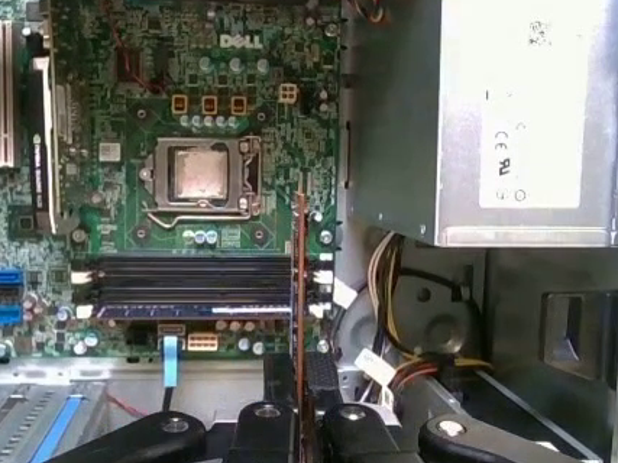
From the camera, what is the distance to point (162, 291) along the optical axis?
0.356 metres

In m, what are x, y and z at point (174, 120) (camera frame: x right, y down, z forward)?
(-0.085, -0.070, 0.352)

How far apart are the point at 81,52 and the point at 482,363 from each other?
0.308 m

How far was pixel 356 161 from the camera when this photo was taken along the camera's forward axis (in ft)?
1.187

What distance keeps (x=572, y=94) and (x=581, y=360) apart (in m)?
0.112

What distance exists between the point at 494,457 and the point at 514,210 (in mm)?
154

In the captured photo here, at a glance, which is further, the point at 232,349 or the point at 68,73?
the point at 232,349

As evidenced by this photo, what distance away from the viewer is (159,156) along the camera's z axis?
349 millimetres

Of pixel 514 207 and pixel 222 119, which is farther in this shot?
pixel 222 119

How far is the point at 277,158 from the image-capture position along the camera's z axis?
0.366 meters

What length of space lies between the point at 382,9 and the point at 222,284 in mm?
187

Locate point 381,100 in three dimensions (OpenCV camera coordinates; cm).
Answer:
(3.9, -7.1, 31.3)

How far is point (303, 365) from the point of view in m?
0.162

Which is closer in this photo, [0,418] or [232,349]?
[0,418]

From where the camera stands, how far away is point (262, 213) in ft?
1.208

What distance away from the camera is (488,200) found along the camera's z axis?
0.785ft

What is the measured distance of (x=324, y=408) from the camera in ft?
0.431

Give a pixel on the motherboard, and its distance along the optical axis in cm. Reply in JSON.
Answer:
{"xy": [152, 83], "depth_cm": 34.6}
